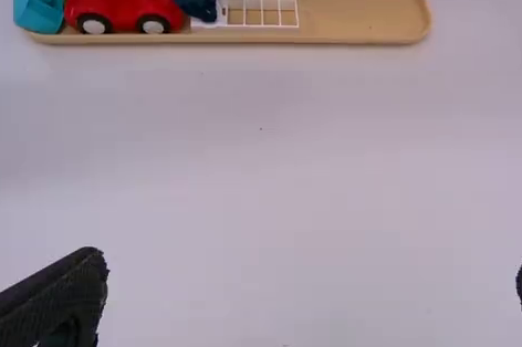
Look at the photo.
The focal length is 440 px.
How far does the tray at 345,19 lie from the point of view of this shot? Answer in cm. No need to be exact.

43 centimeters or so.

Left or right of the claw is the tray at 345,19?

It's right for the tray at 345,19.

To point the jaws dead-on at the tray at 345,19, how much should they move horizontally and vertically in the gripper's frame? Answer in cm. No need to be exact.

Move the gripper 3 centimeters right and 3 centimeters down.

